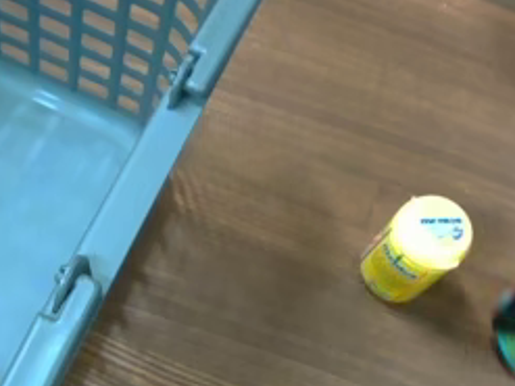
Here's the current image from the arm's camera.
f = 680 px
Query: Set the gripper width for the tin can: how wide is it? Give it in cm. Answer in JSON.
Result: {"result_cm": 5.1}
